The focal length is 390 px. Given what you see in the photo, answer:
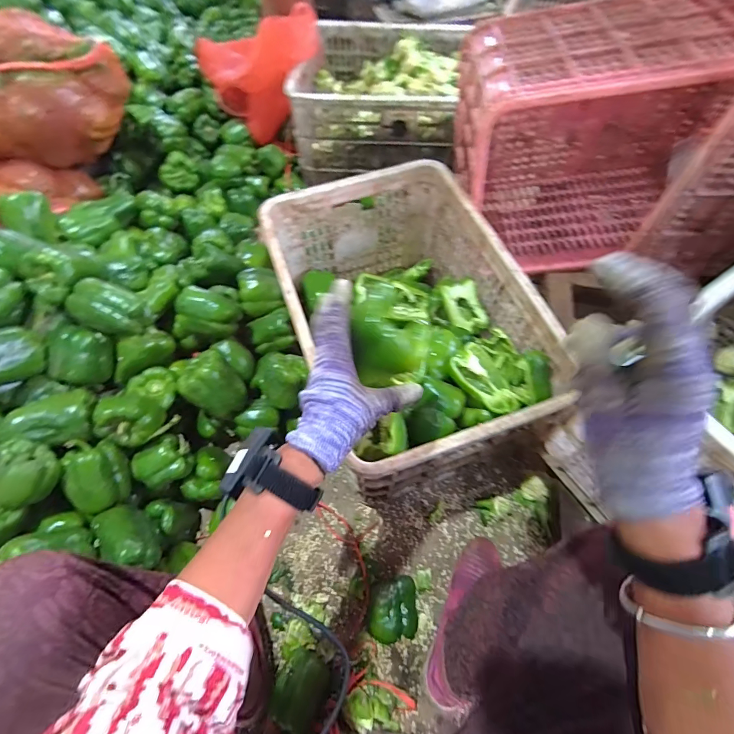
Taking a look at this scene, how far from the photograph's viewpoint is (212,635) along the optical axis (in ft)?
0.88

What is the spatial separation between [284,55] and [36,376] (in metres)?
0.90

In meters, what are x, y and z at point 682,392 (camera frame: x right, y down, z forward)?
(0.171, 0.014, 0.210)

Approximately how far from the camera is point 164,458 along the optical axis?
620 mm

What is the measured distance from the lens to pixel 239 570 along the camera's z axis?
0.941ft

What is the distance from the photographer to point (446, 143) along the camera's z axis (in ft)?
3.30

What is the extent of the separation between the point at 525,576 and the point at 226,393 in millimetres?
512

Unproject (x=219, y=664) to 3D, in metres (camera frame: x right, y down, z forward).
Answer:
(-0.100, 0.203, 0.265)

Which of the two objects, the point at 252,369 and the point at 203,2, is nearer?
the point at 252,369

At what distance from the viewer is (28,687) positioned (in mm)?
278

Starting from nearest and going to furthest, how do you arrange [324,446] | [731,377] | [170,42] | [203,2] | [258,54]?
[324,446] < [731,377] < [258,54] < [170,42] < [203,2]

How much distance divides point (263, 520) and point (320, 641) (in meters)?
0.47

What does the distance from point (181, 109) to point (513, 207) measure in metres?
0.95

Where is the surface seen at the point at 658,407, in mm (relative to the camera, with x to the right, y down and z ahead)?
(161, 22, 215)

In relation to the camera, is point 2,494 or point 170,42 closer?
point 2,494

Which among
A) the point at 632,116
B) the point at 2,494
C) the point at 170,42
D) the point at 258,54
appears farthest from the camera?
the point at 170,42

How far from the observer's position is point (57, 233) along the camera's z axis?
2.568 feet

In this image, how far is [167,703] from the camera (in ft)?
0.79

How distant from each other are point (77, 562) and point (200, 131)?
3.815ft

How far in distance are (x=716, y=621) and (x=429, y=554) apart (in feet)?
1.71

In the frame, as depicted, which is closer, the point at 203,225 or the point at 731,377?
the point at 731,377

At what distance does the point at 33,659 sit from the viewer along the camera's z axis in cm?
28.5

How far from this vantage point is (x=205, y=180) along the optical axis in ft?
3.52
